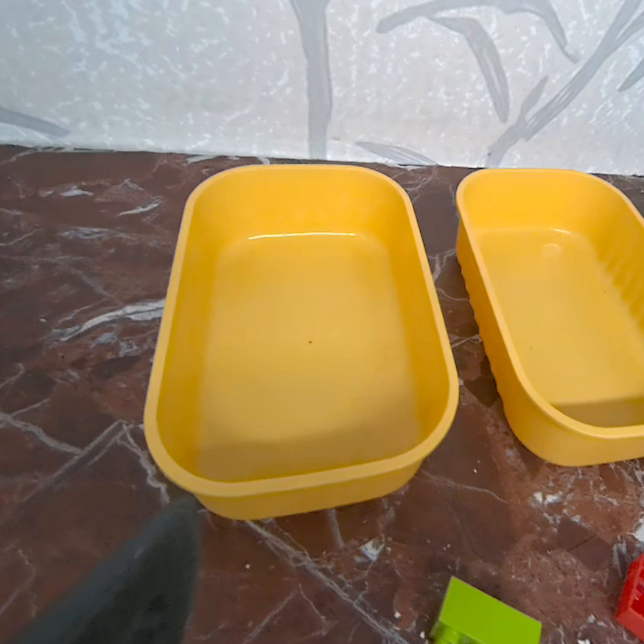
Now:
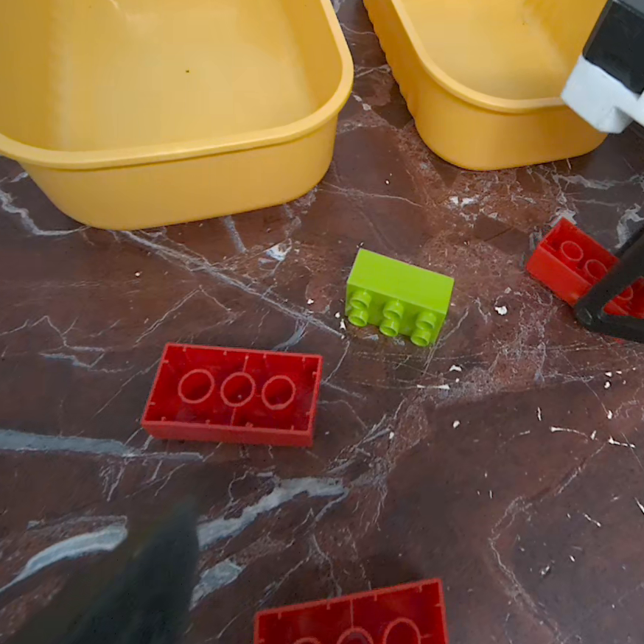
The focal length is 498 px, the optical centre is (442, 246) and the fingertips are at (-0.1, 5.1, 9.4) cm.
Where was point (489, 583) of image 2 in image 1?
out of view
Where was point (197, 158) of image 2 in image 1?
[320, 487]
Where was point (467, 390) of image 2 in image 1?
out of view
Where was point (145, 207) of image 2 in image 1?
[265, 506]
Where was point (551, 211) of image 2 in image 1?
[635, 516]
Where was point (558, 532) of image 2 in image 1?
out of view
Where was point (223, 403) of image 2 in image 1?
out of view
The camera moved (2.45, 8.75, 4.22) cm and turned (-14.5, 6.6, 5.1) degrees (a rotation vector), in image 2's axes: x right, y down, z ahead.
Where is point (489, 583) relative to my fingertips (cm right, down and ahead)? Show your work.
Same point in image 1: out of view, so can't triangulate
Depth ~ 20.4 cm
Right of the camera ~ 1.9 cm
Down from the camera ~ 12.9 cm
From the fingertips = (right, down, depth) - fingertips = (1.9, 12.9, 20.4) - (-0.1, 5.1, 9.4) = (2.0, 7.8, 11.0) cm
Between the fingers? no
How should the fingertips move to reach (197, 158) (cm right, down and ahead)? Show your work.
Same point in image 1: (320, 487)
Lens distortion: small, but non-square pixels can throw off triangulation
Depth ~ 21.7 cm
Right of the camera ~ -10.7 cm
Down from the camera ~ -3.6 cm
From the fingertips = (right, down, depth) - fingertips = (-10.7, -3.6, 21.7) - (-0.1, 5.1, 9.4) = (-10.6, -8.7, 12.3) cm
Between the fingers? no
